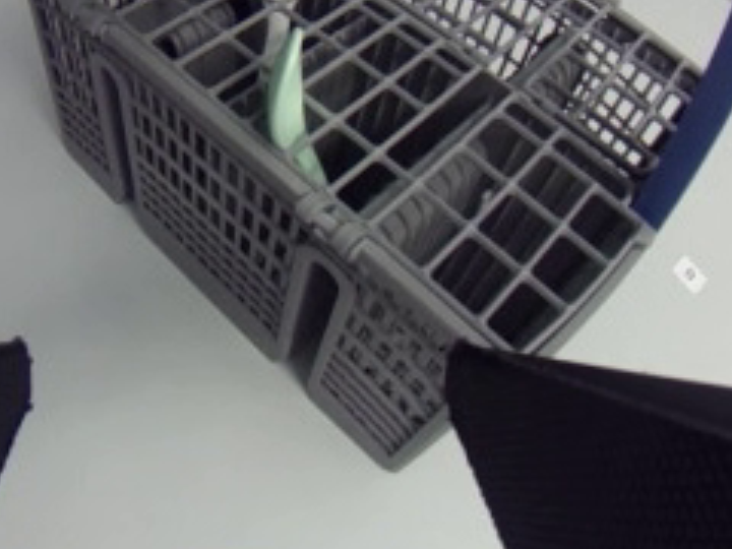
Query: Distance, the point at (303, 257) to the utensil at pixel (291, 80)? In cm, please. Digits only.
Result: 5.4
Query: Distance, the point at (434, 303) to the point at (291, 538)? In cm, please. Digits only.
Result: 12.7
Query: Distance, the point at (32, 498) to the point at (428, 77)? In cm, please. Digits only.
Result: 20.0
Query: Distance, the point at (703, 129) to the point at (65, 288)? In cm, please. Digits only.
Result: 23.9
Query: Figure out whether the utensil at pixel (291, 80) or the point at (428, 77) is nearer the camera.
Result: utensil at pixel (291, 80)
